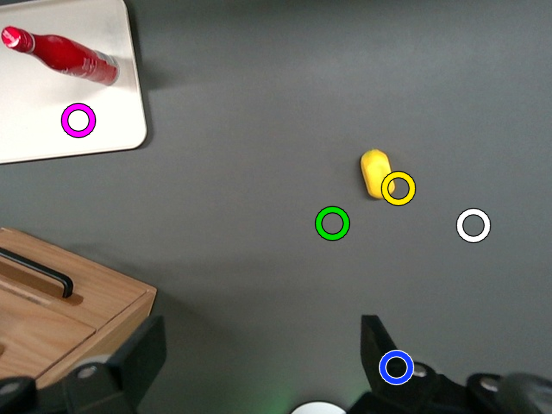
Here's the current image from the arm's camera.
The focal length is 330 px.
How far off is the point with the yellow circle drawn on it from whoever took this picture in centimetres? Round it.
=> Looks like 58 cm.
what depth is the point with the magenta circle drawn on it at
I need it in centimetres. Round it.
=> Depth: 61 cm.
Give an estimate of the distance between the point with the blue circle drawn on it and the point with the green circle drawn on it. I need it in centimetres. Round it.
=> 51 cm or so.
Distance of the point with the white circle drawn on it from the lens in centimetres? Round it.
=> Around 58 cm.
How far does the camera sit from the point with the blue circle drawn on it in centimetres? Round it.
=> I'd say 10 cm.
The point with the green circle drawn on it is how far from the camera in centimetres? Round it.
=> 60 cm, roughly.
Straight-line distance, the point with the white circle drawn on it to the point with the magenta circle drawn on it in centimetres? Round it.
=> 74 cm
